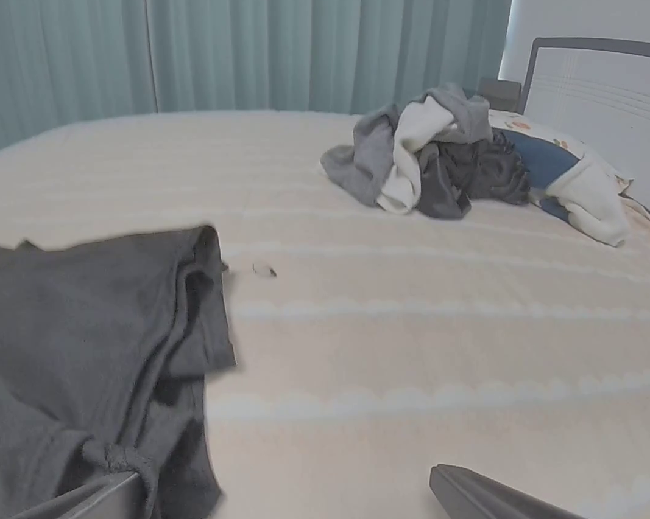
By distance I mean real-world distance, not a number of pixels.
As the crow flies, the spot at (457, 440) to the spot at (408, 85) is 170.0 cm.
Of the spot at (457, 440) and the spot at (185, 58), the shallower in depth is the spot at (457, 440).
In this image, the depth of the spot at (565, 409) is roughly 15.6 cm.
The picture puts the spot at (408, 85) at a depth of 150.0 cm.
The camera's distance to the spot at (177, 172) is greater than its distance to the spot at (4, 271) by 28.7 cm.
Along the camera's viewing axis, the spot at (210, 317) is 17.2 cm out.
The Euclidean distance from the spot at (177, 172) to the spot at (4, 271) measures 31.7 cm.
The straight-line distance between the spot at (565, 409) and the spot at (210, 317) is 22.2 cm.
